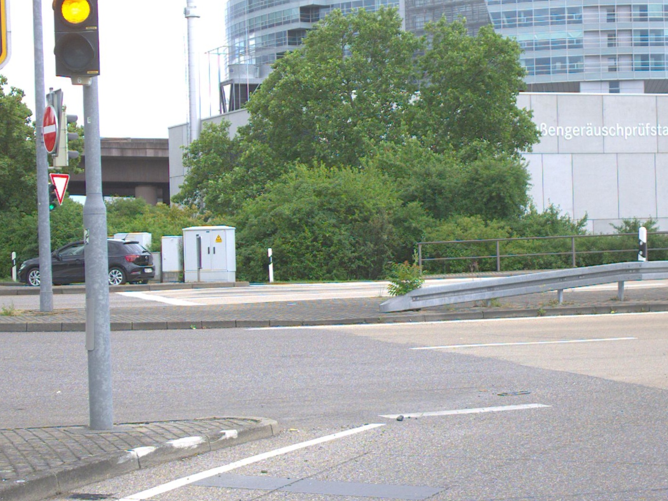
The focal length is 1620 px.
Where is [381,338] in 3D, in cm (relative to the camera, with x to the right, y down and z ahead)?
(62, 114, 2117)

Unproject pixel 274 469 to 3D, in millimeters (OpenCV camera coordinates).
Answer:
(-371, 1346, 10056)

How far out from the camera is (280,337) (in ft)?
71.4

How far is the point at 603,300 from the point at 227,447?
17.6 metres

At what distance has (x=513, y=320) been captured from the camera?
24.7 metres

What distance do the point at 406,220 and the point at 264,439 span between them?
40.7 m

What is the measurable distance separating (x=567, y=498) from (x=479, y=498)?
49 cm

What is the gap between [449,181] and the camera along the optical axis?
5367 cm

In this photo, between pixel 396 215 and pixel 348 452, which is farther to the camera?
pixel 396 215

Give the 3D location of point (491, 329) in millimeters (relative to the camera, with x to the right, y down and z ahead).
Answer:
(2227, 1114, 23020)

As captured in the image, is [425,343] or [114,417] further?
[425,343]

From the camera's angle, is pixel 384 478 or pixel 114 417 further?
pixel 114 417

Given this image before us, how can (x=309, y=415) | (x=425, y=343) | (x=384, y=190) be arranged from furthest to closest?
(x=384, y=190)
(x=425, y=343)
(x=309, y=415)

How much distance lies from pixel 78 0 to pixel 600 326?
1393 cm

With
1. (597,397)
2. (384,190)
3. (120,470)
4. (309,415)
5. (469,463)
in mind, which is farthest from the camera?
(384,190)

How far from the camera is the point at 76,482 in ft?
29.2

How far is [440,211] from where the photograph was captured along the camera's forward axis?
51983 millimetres

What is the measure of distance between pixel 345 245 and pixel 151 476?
1642 inches

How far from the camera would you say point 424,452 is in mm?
10868

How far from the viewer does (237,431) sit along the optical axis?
1138 centimetres

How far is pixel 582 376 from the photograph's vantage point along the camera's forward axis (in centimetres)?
1607

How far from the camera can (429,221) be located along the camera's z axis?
5146cm

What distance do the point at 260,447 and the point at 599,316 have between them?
14.9 metres
